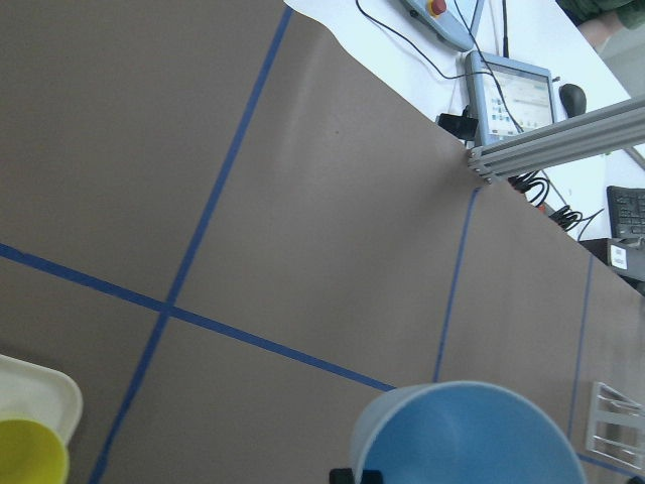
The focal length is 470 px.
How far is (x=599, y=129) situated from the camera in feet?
1.963

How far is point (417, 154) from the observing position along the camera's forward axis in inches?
27.34

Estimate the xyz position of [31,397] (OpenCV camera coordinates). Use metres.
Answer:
(-0.240, 0.126, 0.384)

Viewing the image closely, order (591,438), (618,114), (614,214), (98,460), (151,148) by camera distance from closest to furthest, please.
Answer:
(98,460), (151,148), (618,114), (591,438), (614,214)

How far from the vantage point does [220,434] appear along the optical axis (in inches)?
18.77

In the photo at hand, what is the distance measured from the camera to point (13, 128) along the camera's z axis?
0.399 metres

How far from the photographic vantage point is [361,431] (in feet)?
0.708

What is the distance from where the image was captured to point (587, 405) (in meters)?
0.919

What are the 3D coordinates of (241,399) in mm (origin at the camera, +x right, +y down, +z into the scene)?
(-86, 163, 493)

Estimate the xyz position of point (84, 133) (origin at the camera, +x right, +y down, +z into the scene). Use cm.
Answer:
(-22.0, -10.2, 43.1)

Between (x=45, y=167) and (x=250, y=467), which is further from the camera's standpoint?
(x=250, y=467)

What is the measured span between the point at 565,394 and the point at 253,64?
31.39 inches

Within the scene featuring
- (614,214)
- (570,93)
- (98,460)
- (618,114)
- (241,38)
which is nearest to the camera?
(98,460)

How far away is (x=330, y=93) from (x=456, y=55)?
463 millimetres

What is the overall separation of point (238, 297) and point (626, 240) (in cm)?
121.7

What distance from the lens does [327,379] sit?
0.560 meters

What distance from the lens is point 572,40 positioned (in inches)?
50.04

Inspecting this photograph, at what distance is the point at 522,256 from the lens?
0.832 metres

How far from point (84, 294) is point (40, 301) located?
3.4 centimetres

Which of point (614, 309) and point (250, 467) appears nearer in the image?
point (250, 467)

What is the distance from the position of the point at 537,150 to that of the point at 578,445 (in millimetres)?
585

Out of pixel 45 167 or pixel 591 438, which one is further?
pixel 591 438

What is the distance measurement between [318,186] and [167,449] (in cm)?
33.3
